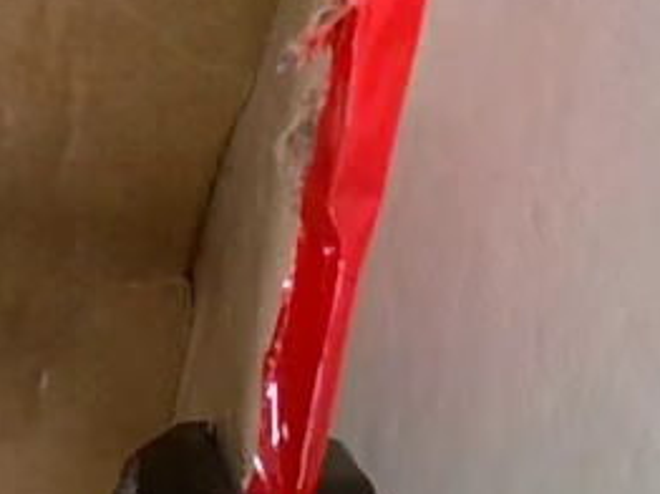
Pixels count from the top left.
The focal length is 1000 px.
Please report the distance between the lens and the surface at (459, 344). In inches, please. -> 4.1 in
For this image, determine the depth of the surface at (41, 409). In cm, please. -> 10.4 cm
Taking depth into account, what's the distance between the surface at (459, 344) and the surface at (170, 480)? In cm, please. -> 4.1 cm
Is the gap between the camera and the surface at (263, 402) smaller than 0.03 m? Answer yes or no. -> no
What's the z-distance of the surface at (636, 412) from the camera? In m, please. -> 0.092 m
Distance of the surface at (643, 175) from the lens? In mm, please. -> 93 mm
